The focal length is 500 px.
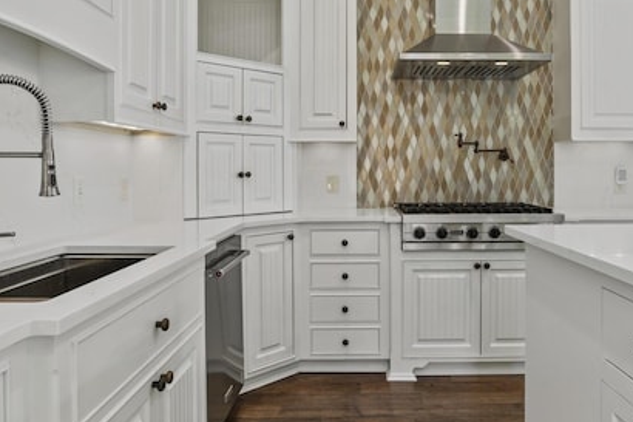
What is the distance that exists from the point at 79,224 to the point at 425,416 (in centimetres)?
181

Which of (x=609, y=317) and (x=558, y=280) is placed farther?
(x=558, y=280)

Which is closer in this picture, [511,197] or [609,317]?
[609,317]

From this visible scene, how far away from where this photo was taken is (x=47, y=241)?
6.20 ft

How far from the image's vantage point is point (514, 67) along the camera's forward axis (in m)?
3.09

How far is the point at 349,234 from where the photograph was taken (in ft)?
9.75

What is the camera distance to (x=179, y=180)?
2700mm

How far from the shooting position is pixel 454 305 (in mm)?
2914

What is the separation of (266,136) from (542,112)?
6.47 ft

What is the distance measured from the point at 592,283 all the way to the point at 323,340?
2050mm

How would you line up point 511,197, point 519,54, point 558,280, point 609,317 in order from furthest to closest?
1. point 511,197
2. point 519,54
3. point 558,280
4. point 609,317

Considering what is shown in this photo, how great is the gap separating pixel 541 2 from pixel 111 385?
3.56 meters

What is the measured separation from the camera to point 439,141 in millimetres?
3528

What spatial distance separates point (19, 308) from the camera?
97 centimetres

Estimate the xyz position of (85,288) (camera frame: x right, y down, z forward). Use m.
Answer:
(-0.49, 0.17, 1.13)

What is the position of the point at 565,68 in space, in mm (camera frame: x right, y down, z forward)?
(1638, -931, 3122)

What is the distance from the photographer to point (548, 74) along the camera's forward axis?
3405 mm

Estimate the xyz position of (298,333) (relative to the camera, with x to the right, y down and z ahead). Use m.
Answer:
(-0.10, 0.72, 3.01)

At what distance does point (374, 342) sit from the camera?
2991 mm

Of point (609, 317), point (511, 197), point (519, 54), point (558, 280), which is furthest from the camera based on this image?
point (511, 197)

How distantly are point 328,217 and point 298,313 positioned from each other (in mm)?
591

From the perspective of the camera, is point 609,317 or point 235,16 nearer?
point 609,317

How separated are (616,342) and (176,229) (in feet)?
5.93
